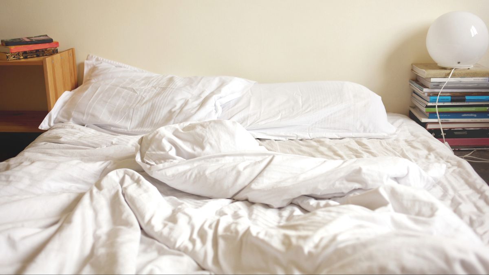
Q1. How much farther than the crumpled white duvet near (258, 166) is the wooden nightstand side panel near (59, 75) from the camera (centimetres)?
A1. 66

Q2. Which is more close to camera, the white pillow near (142, 98) or the surface at (482, 195)?
A2. surface at (482, 195)

Q3. Of the surface at (72, 58) and the surface at (483, 229), which lies nearer to the camera?
A3. surface at (483, 229)

Q4. Measure the white pillow near (142, 98) to the crumpled white duvet near (258, 166), straight line. I need it in centimetres.
A4. 69

Q5. From where this photo was taken, how far away is the surface at (228, 199) (centimetres)?
A5. 171

Q6. For the log: distance between the surface at (228, 199) and the wooden nightstand side panel near (59, 75) (centimetres)?
A6. 99

Q7. The surface at (483, 229) is how far from the surface at (72, 58) (centimetres)?
A7. 159

